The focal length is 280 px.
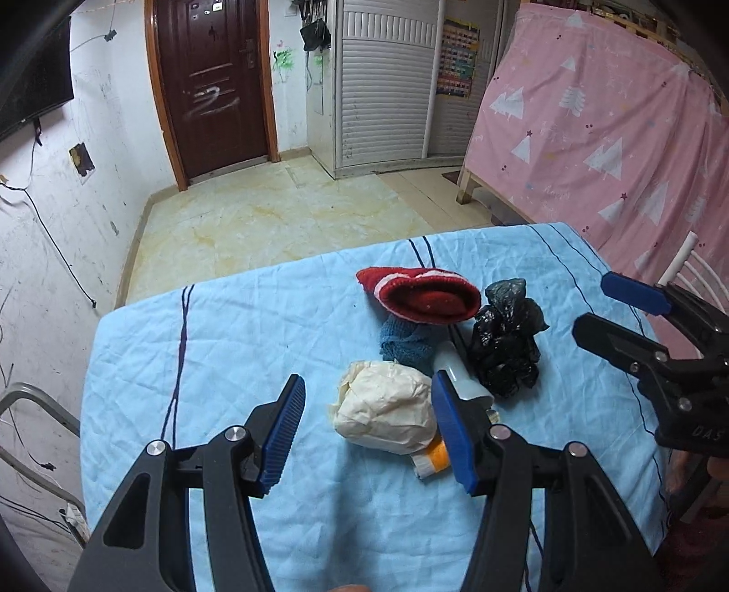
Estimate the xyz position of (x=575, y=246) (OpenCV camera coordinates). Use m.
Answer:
(0.268, -0.082, 0.277)

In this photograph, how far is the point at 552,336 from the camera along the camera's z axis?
0.196 metres

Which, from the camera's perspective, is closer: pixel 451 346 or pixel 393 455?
pixel 393 455

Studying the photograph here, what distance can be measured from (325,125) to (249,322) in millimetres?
1930

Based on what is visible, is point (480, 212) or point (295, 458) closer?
point (295, 458)

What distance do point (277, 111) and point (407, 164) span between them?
3.739ft

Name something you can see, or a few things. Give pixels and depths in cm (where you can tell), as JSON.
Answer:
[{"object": "crumpled cream paper wad", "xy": [387, 410], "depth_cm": 12.5}, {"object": "scrunched black plastic bag", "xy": [506, 346], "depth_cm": 15.0}, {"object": "orange-and-white scrap", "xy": [433, 458], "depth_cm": 12.9}, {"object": "pale plastic tube", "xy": [460, 378], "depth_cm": 14.9}, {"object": "blue rag", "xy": [406, 346], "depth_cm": 16.0}, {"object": "grey metal chair", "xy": [48, 402]}]

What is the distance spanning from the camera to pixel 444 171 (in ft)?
6.662

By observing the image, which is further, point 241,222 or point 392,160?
point 392,160

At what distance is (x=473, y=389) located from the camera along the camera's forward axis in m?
0.139

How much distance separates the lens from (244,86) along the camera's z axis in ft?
4.795

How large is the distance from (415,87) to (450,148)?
0.708 meters

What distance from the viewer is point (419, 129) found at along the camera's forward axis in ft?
5.726

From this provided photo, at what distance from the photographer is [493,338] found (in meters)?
0.150

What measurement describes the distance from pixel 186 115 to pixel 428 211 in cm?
196.5

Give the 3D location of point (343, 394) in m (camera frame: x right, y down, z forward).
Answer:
(-0.011, 0.043, 0.139)

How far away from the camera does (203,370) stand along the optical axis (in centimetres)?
16.4

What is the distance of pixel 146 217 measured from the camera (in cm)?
158.1
